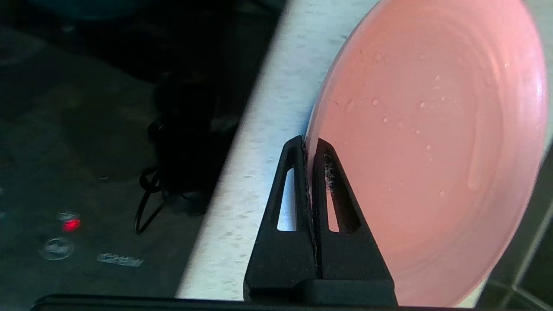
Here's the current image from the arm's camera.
Camera-to-pink plate near (432, 151) range, in meters?
Answer: 0.197 m from the camera.
Need the closer of the spot at pixel (76, 33) and the spot at pixel (371, 87) to the camera.
Answer: The spot at pixel (76, 33) is nearer the lens.
Less than 0.2 m from the camera: is that where the spot at pixel (177, 203) is? Answer yes or no.
Answer: yes
Range to the spot at pixel (19, 102), in meters?
Answer: 0.131 m or so.
Quick check: how far is the pink plate near (432, 151) from the spot at pixel (56, 70), in meters?
Answer: Somewhere around 0.229 m.
Estimate how far from the lens the spot at pixel (56, 70) is. I need it in meters.
Answer: The camera is 0.133 m from the spot at pixel (56, 70).
Let me know the depth of the spot at pixel (436, 282). I need it in meters.
Answer: 0.203 m, roughly.
How much distance separates the camera from the spot at pixel (237, 158), in meters?
Answer: Approximately 0.172 m.
